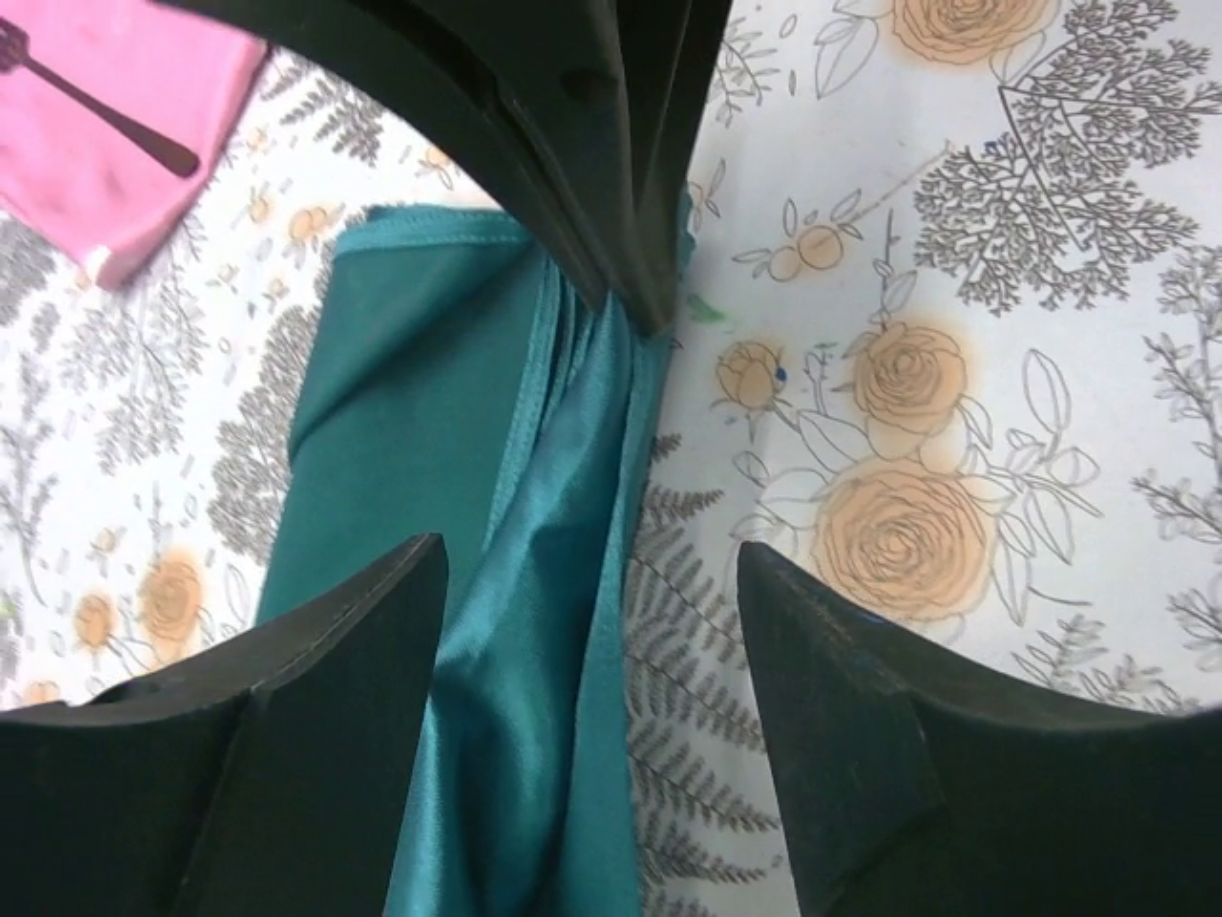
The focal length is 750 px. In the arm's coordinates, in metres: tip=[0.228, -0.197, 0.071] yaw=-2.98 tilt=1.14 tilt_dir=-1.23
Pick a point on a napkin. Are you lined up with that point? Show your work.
Napkin: pixel (422, 383)
Where the gripper would land if it went straight down: (666, 576)
Error right in the picture ≈ -0.072 m
Error up in the picture ≈ 0.058 m
Picture right, in the arm's axes = (cos(yaw), sin(yaw)) = (cos(-2.98), sin(-2.98)) = (-0.987, -0.161)
Picture up, in the arm's axes = (-sin(yaw), cos(yaw)) = (0.161, -0.987)
Move = error right × picture right + error up × picture up = -0.072 × (-0.987, -0.161) + 0.058 × (0.161, -0.987) = (0.080, -0.046) m
Goal = tip + move = (0.228, -0.197) + (0.080, -0.046) = (0.308, -0.243) m
Distance to move = √(0.080² + (-0.046)²) = 0.092 m
Lined up (within 0.02 m)? 0.092 ≥ 0.02, so no
